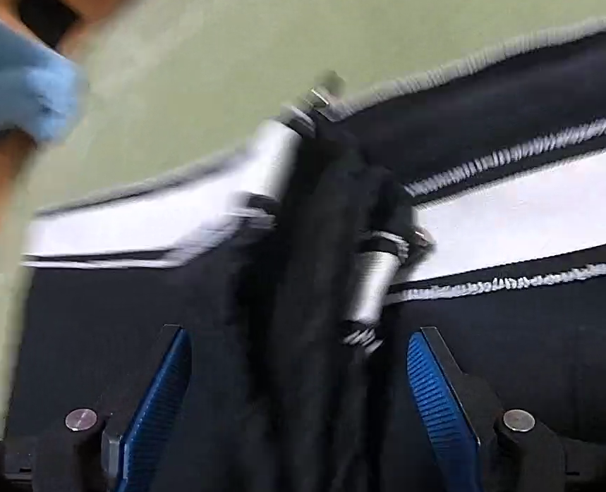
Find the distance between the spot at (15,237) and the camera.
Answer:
Approximately 47.8 centimeters.
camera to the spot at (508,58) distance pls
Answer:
About 14.0 centimeters.
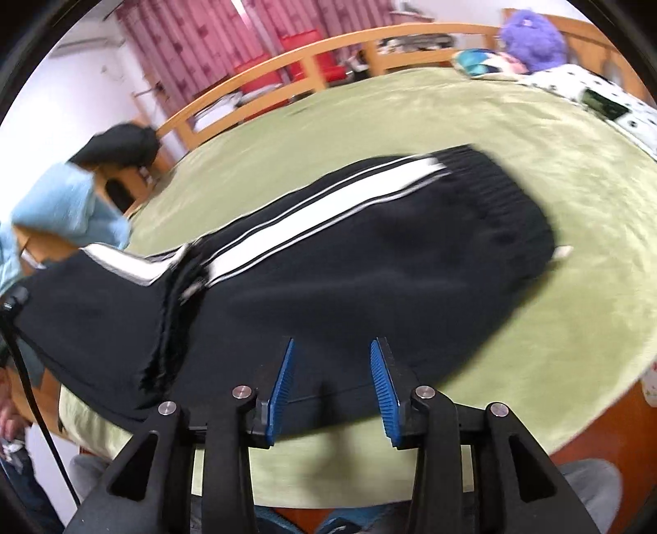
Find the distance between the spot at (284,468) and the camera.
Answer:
Approximately 14.4 centimeters.
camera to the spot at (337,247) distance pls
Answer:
About 21.3 centimeters.
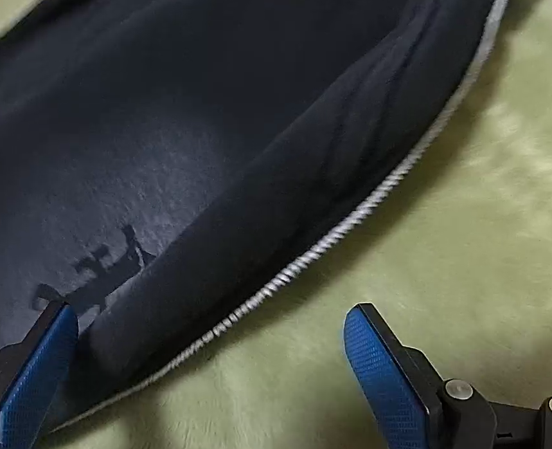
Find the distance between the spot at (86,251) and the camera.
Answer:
Approximately 14.8 centimeters.
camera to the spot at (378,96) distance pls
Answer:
About 9.7 centimeters.
